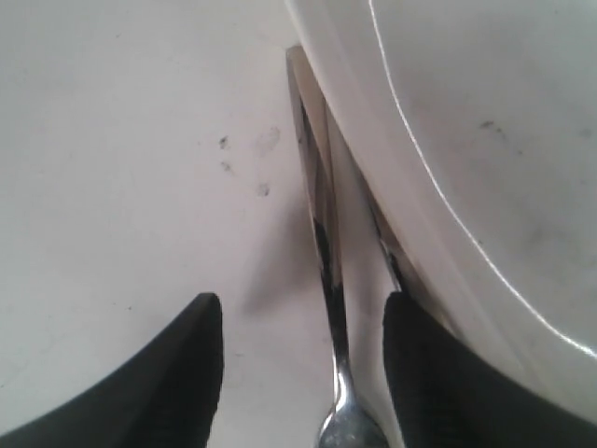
1. Left/right offset of the spoon with respect to the end effector?
Right by 1.3 cm
